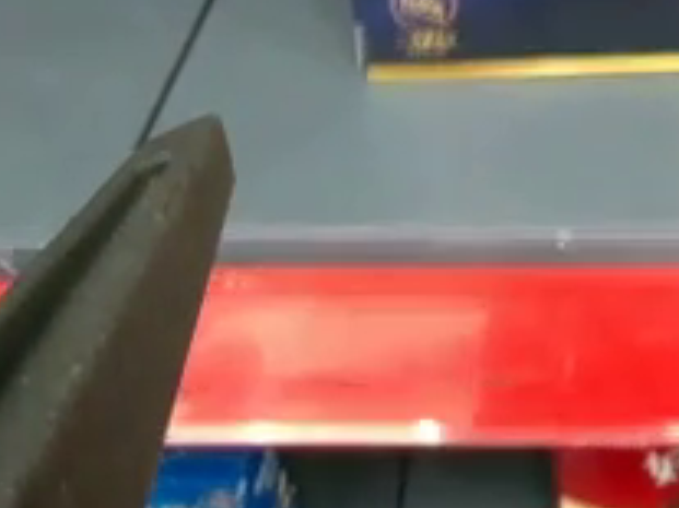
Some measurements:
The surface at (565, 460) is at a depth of 602 mm.
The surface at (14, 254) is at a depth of 262 mm.
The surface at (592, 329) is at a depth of 242 mm.
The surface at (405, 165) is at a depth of 265 mm.
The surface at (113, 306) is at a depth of 99 mm.
